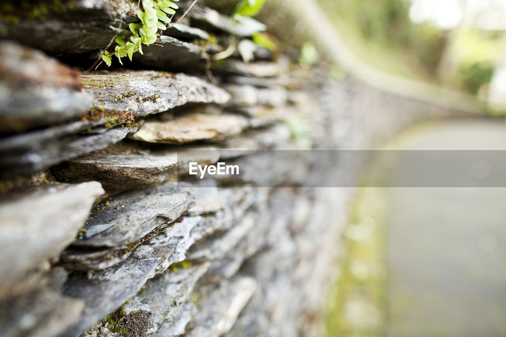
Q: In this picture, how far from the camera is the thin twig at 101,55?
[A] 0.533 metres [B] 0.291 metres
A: B
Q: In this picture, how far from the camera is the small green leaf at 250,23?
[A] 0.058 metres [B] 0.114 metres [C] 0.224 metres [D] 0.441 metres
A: D
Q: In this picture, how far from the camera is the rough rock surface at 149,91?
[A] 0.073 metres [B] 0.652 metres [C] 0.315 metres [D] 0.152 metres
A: C
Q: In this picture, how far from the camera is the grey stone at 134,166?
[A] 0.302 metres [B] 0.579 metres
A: A
